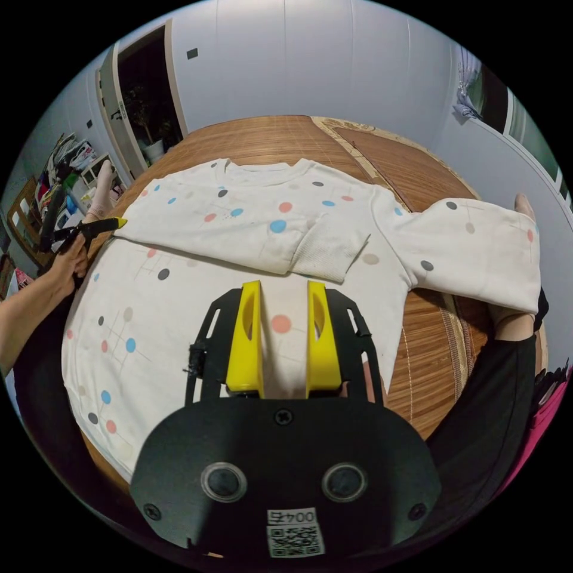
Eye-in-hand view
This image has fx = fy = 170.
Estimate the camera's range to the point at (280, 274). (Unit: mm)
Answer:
I'd say 189 millimetres.
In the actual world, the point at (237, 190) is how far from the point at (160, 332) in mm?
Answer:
Estimated: 281 millimetres.
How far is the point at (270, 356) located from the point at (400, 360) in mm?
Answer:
Roughly 143 millimetres.
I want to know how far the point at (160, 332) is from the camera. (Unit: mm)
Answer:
Roughly 160 millimetres.
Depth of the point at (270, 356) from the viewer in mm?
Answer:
Close to 153 millimetres.
